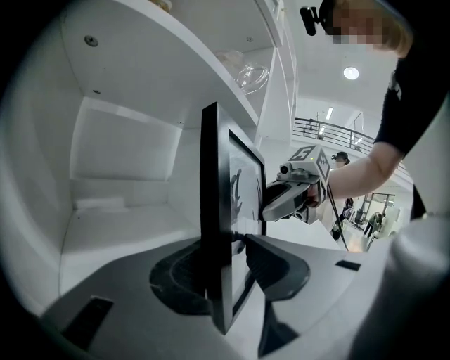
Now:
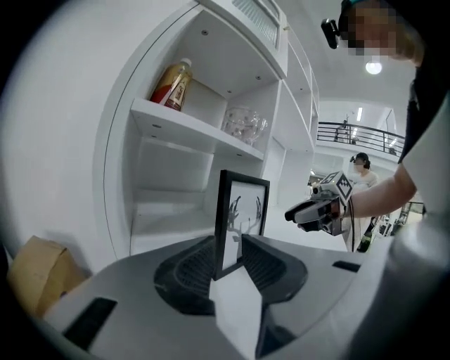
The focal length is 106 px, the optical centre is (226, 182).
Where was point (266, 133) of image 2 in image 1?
[262, 94]
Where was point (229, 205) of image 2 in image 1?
moved
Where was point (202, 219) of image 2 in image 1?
[167, 218]
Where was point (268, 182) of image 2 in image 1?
[263, 159]
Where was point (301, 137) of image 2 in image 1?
[281, 122]
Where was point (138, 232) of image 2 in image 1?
[73, 247]
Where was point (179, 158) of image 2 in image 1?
[134, 131]
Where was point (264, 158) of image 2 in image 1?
[258, 124]
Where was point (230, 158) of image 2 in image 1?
hidden
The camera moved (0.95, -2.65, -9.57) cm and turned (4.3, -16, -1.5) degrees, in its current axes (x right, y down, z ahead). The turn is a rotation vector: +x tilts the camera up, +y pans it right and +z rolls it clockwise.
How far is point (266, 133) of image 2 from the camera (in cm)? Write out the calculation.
Same point in image 1: (262, 94)
Lens distortion: too large to triangulate
Depth by eye ≈ 24.0 cm
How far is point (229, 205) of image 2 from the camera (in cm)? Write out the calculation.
Same point in image 1: it moved, so can't triangulate
Depth by eye ≈ 17.4 cm
